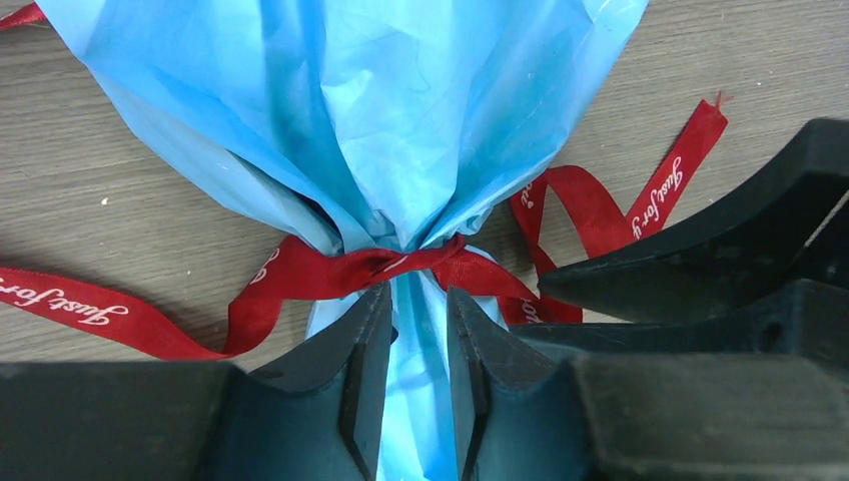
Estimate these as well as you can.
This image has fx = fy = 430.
> which way from the red ribbon at column 301, row 275 are the jaws in the image, right or left?
Right
> If the robot picked up the blue paper at column 387, row 107 and carried it over to the red ribbon at column 301, row 275, would it move up or down in the image?
Down
